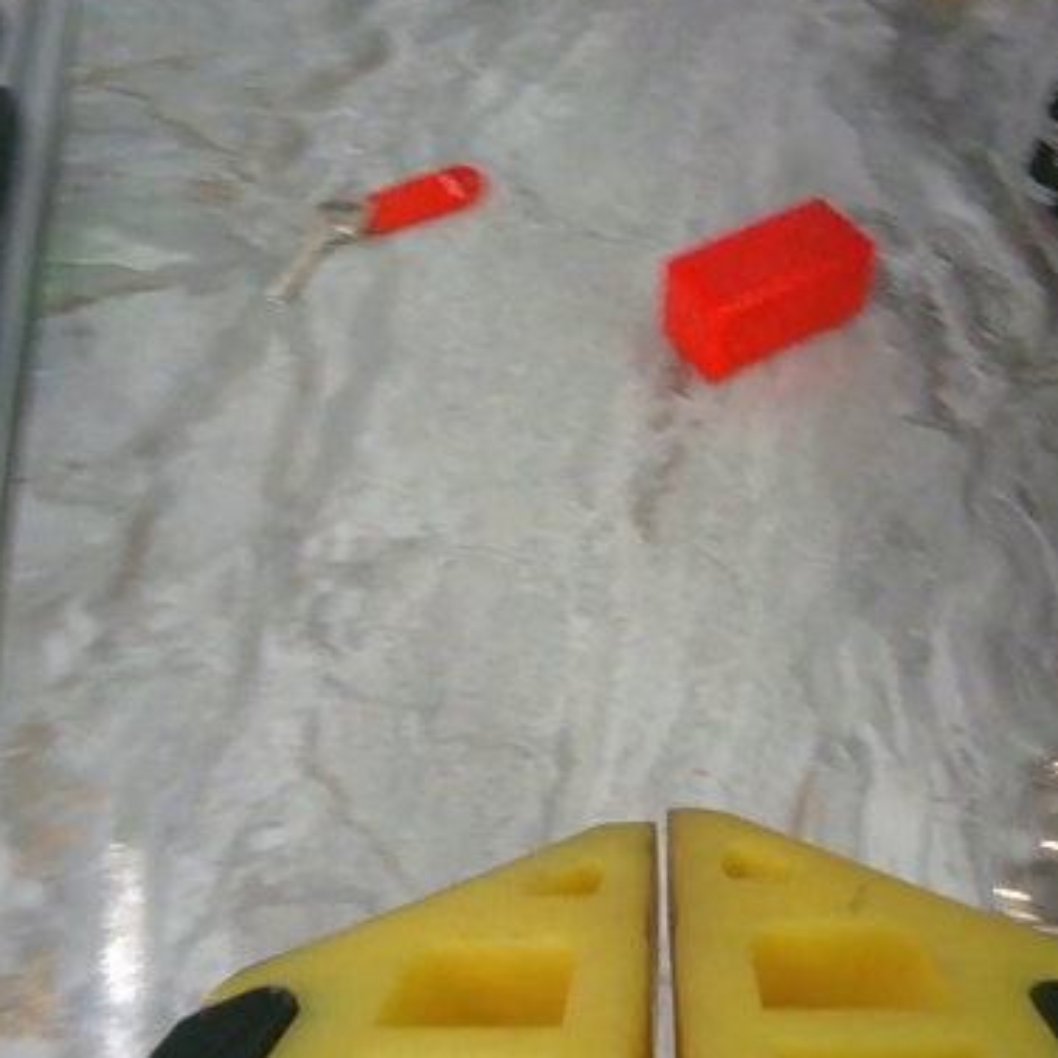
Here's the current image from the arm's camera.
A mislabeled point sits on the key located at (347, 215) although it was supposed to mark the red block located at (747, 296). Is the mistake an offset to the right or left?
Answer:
left
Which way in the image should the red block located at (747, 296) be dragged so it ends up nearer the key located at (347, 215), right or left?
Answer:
left
